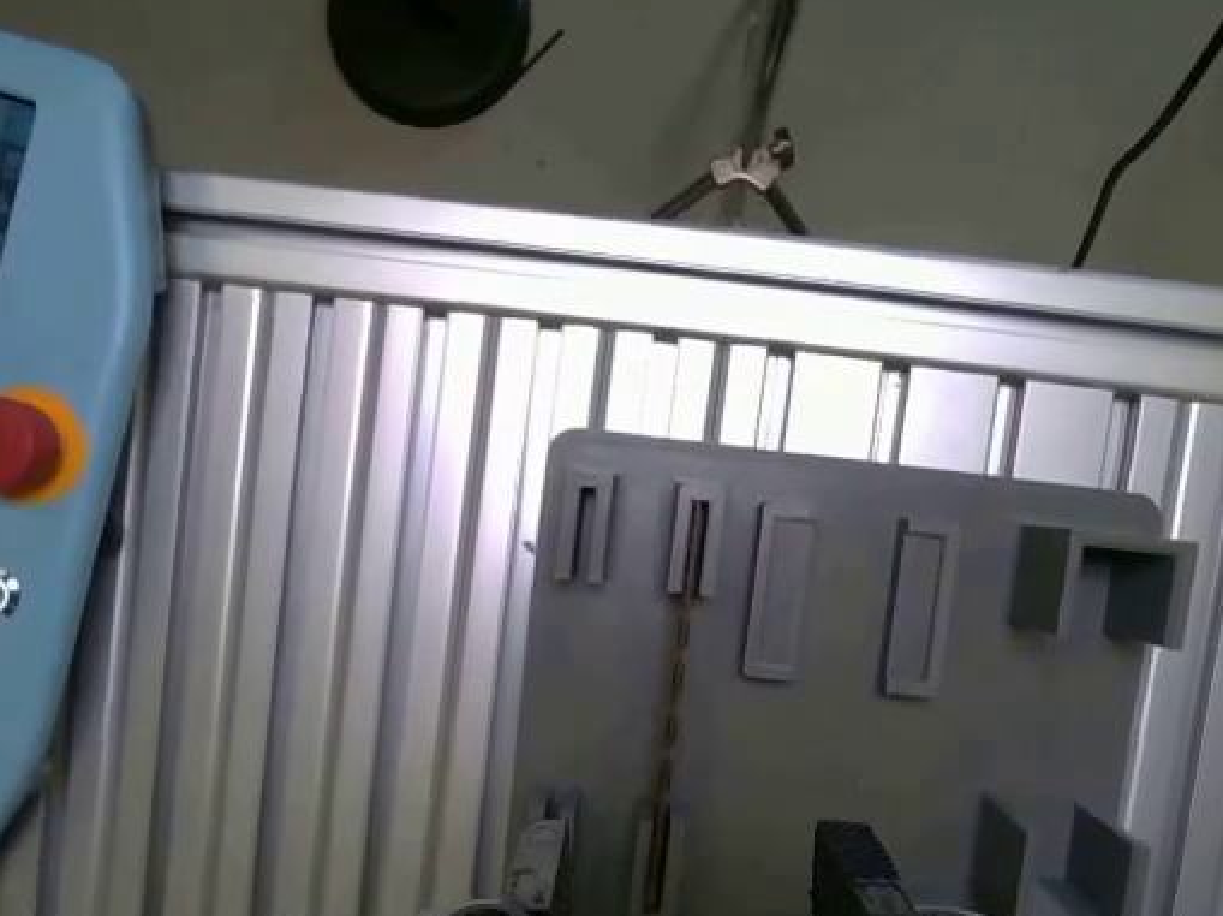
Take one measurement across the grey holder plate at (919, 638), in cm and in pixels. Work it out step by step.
Actual span ≈ 20.5 cm
Opposite edges: (519, 732), (1115, 803)
Apparent span = √((1115 - 519)² + (803 - 732)²) = 600 px
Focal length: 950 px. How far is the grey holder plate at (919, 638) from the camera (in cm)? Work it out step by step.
Distance = focal length × actual span / apparent span = 950 × 20.5 / 600 = 32.5 cm
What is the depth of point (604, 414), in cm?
32.6
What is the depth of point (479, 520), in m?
0.33
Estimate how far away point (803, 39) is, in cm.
108.9
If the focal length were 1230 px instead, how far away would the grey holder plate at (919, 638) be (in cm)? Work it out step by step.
Distance = focal length × actual span / apparent span = 1230 × 20.5 / 600 = 42.0 cm
